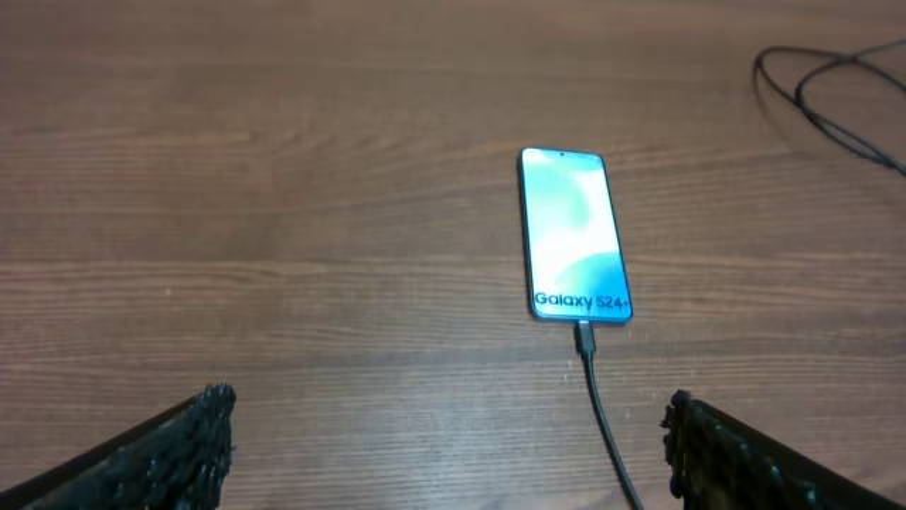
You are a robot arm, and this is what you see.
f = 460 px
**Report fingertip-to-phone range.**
roughly 27 centimeters

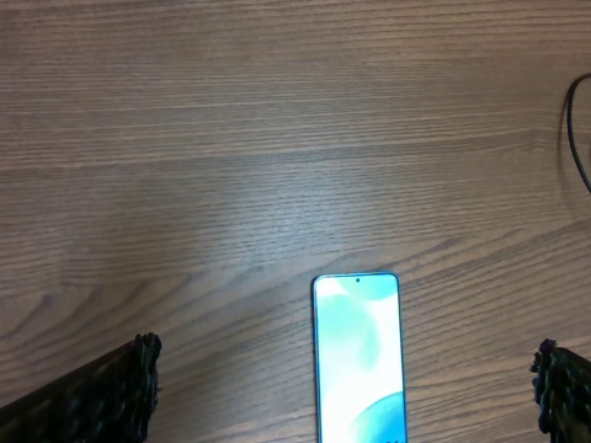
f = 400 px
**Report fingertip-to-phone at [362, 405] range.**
roughly 26 centimeters

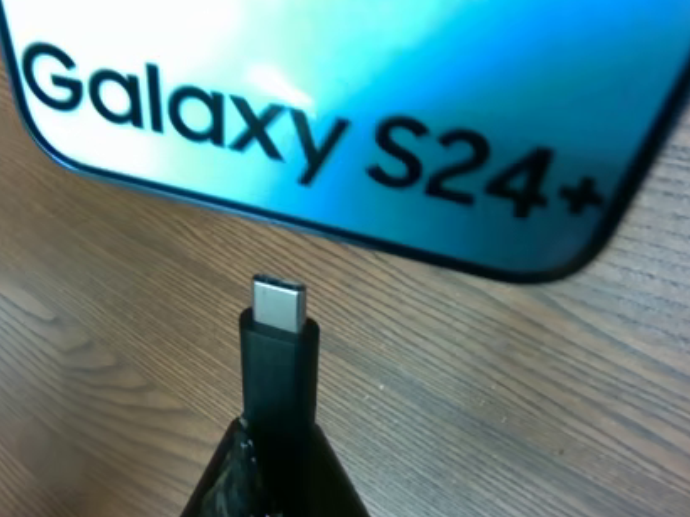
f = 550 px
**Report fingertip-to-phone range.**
roughly 7 centimeters

